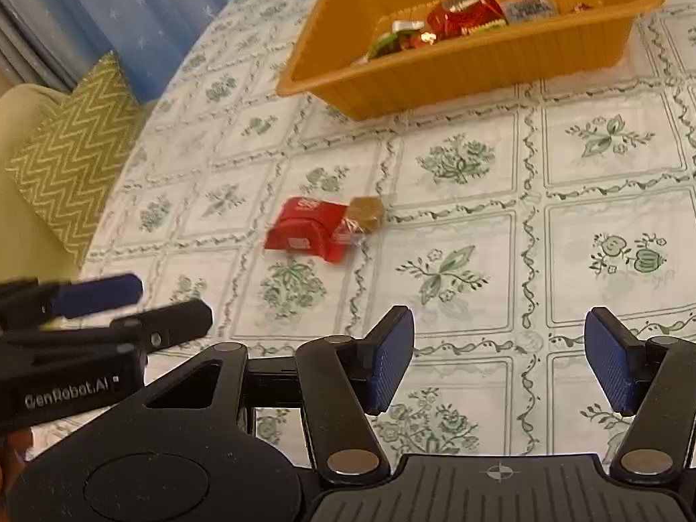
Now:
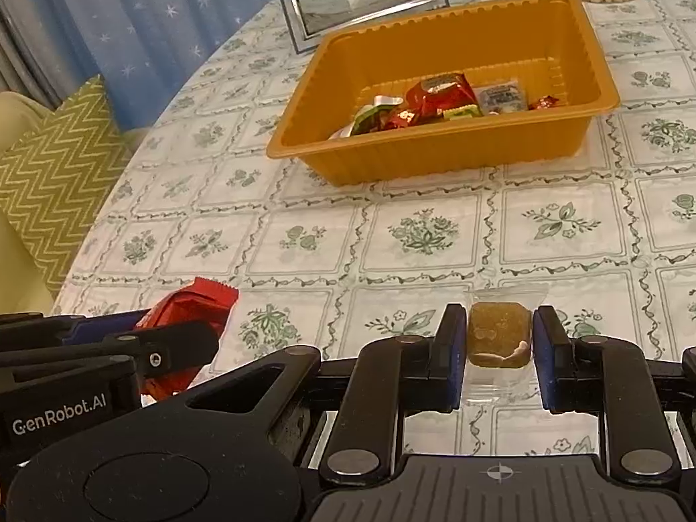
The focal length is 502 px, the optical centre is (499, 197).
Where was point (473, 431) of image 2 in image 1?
[526, 384]
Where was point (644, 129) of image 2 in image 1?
[691, 34]
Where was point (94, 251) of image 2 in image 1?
[110, 225]
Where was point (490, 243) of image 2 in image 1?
[531, 166]
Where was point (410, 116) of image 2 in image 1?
[433, 38]
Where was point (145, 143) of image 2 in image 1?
[158, 107]
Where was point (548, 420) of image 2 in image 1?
hidden
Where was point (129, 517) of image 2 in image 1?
on the gripper
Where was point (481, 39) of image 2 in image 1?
out of view
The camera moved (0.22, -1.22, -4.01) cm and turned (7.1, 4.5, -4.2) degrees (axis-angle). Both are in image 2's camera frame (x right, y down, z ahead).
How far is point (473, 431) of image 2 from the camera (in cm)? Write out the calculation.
Same point in image 1: (526, 384)
Lens distortion: too large to triangulate
Depth by eye ~ 24.5 cm
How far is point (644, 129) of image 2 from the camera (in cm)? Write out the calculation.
Same point in image 1: (691, 34)
Lens distortion: too large to triangulate
Depth by eye ~ 40.8 cm
